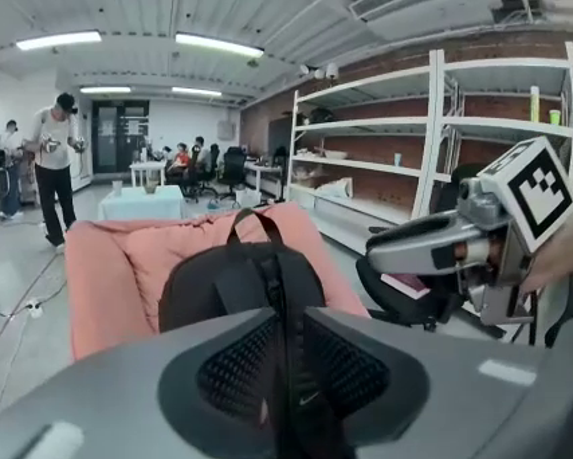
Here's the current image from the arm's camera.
Input: Work out how much farther the spot at pixel (180, 78) lies from the camera than the spot at pixel (400, 62) does.
Output: 7.1 ft
Input: which of the spot at pixel (375, 156) and the spot at pixel (376, 230) does the camera see from farther away
Output: The spot at pixel (375, 156)
Input: Estimate, in the real 3D scene, the distance from the spot at pixel (218, 207) to the spot at pixel (375, 156).
Output: 6.8 ft
Input: In three-dimensional space, how far apart are the spot at pixel (332, 78) and the spot at pixel (180, 78)?
Output: 13.8 ft
Input: I'd like the distance from the camera to the spot at pixel (218, 207).
Output: 7.4 ft
